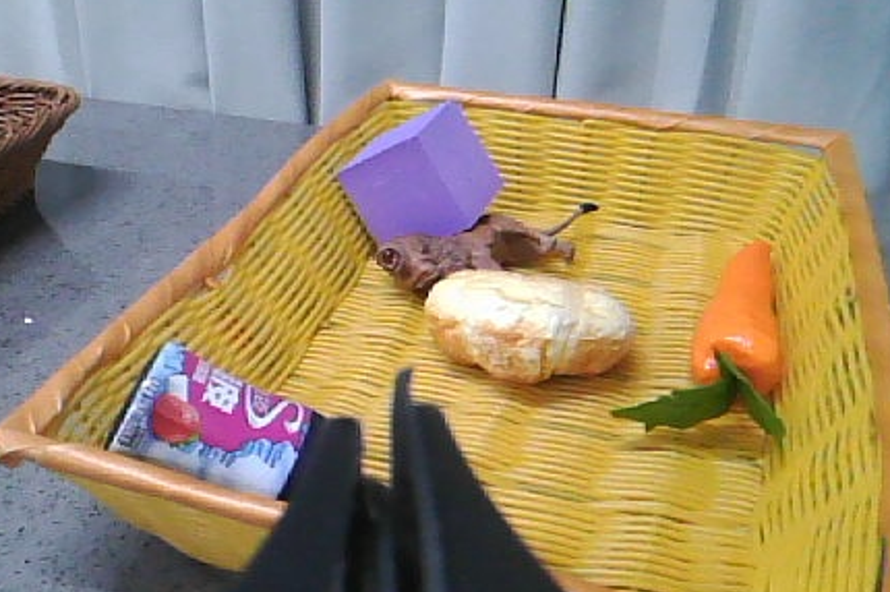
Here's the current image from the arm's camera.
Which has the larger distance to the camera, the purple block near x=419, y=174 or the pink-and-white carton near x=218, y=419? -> The farther one is the purple block.
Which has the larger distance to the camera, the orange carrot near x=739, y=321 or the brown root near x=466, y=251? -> The farther one is the brown root.
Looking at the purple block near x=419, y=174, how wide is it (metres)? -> I'd say 0.079 m.
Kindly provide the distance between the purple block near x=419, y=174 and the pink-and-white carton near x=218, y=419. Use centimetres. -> I'd say 22.1 cm.
